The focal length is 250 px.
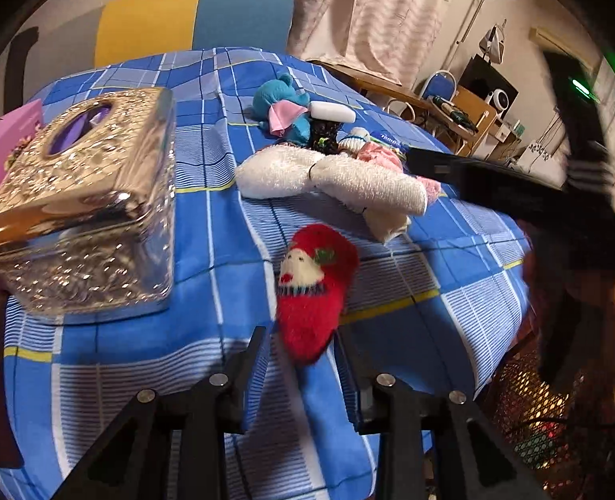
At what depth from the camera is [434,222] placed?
30.1 cm

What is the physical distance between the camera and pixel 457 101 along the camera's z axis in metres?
1.508

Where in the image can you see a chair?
(191, 24)

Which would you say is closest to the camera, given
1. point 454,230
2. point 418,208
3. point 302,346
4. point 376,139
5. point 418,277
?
point 302,346

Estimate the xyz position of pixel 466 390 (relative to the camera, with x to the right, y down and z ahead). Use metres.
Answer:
(0.147, 0.125, 0.162)

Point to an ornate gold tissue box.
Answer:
(87, 212)

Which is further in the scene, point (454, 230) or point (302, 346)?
point (454, 230)

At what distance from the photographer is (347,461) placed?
108 millimetres

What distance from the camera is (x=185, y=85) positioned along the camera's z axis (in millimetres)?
442

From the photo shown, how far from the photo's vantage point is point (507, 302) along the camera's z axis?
0.251 metres

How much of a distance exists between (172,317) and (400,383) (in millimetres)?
136

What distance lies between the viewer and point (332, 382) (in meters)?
0.140

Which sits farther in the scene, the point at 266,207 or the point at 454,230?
the point at 454,230

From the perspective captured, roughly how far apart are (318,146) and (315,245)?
0.569 feet

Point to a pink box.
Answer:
(7, 133)

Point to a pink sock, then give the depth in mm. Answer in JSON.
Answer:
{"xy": [381, 154], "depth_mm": 259}

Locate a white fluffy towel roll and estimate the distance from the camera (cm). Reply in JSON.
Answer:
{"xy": [330, 178], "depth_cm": 20.4}

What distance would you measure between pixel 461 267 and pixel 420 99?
1191mm

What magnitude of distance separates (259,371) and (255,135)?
318mm

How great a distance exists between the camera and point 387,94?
856 millimetres

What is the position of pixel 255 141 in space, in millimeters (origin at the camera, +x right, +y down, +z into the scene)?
(-70, -151, 309)

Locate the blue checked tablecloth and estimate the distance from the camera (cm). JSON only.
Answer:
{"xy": [211, 228], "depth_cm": 19.4}

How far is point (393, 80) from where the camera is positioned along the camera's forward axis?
108.1 centimetres
